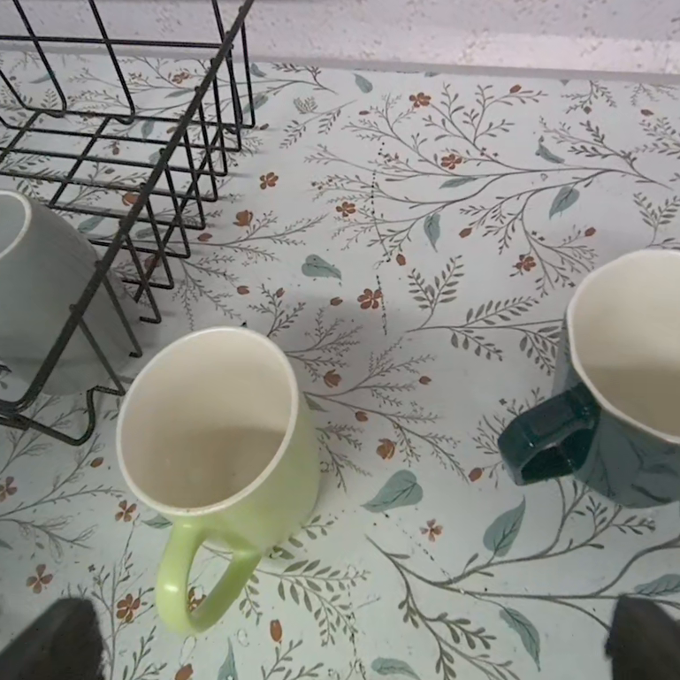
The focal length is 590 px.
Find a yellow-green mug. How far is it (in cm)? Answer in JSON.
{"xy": [217, 435], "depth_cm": 32.6}
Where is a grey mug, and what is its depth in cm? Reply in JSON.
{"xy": [15, 279], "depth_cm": 30.1}
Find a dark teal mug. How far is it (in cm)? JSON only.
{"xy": [676, 377], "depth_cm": 27.5}
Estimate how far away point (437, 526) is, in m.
0.320
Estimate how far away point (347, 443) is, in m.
0.352
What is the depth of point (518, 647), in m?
0.285
